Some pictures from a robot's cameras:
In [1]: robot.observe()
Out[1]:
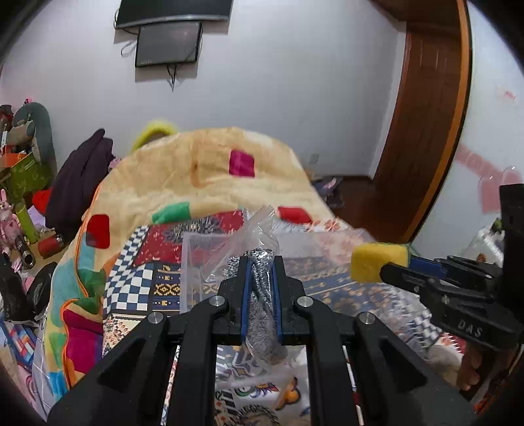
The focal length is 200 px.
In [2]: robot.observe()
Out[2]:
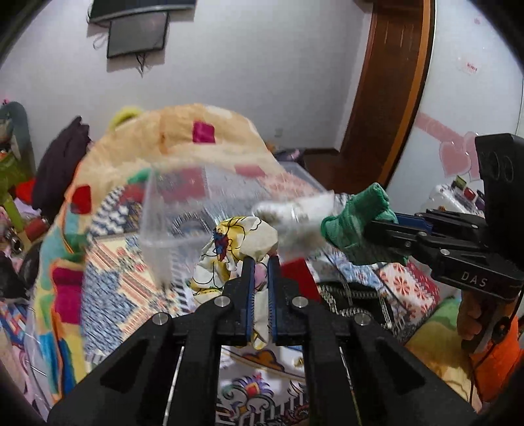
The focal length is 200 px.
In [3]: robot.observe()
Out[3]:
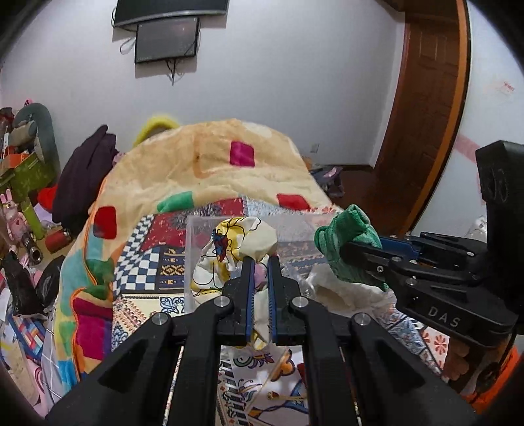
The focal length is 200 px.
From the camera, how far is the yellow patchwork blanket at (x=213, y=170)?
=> 572 millimeters
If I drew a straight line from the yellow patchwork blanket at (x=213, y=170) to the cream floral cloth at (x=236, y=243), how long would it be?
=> 480 millimeters
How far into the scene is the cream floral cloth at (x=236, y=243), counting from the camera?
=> 131 millimeters
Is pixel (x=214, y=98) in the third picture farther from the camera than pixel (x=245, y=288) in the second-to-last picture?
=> yes
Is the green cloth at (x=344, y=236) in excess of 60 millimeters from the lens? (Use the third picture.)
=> yes
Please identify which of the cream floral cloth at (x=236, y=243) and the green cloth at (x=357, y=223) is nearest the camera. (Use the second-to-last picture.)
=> the cream floral cloth
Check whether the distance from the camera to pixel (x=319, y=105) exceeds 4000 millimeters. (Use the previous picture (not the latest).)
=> no
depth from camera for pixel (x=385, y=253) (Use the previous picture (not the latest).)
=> 141 millimeters
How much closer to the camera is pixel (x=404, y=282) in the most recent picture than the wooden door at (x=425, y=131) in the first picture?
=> 1195 millimeters
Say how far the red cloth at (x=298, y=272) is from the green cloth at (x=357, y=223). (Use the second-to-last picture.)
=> 67 millimeters
